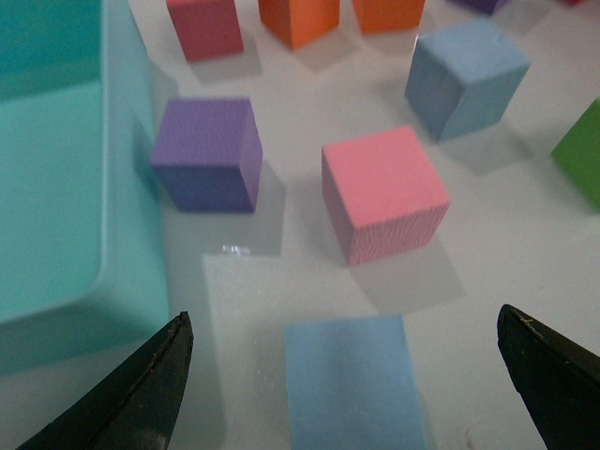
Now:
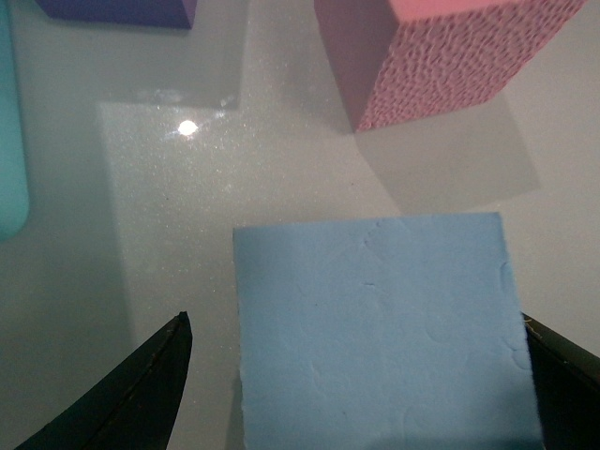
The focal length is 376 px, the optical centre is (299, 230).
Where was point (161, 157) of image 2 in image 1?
[238, 286]
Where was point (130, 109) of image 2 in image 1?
[221, 258]
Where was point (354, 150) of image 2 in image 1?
[348, 277]
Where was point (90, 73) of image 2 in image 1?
[199, 239]
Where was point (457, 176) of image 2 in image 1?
[411, 290]
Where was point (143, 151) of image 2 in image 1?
[228, 282]
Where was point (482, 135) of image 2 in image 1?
[426, 264]
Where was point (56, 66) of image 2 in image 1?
[181, 236]
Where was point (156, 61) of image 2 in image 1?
[234, 230]
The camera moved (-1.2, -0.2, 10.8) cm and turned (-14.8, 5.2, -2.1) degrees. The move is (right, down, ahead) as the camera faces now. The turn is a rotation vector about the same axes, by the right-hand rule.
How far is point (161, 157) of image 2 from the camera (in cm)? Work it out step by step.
Match in image 1: (238, 286)
Lens distortion: small
Without the rotation = (238, 286) rotated by (14.8, -5.2, 2.1) degrees = (202, 185)
Parallax in x = 202 - 161 = 41 px
Pixels from centre = 202 - 299 = -97 px
Depth = (focal length * move right - pixels from centre * move ahead) / parallax = (376 * (-1.2) - (-97) * 10.8) / 41 = (-451.2 - (-1047.6)) / 41 = 596.4 / 41 = 14.5 cm
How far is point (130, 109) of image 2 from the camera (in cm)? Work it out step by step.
Match in image 1: (221, 258)
Lens distortion: small
Without the rotation = (221, 258) rotated by (14.8, -5.2, 2.1) degrees = (184, 156)
Parallax in x = 184 - 130 = 54 px
Pixels from centre = 184 - 299 = -115 px
Depth = (focal length * move right - pixels from centre * move ahead) / parallax = (376 * (-1.2) - (-115) * 10.8) / 54 = (-451.2 - (-1242)) / 54 = 790.8 / 54 = 14.6 cm
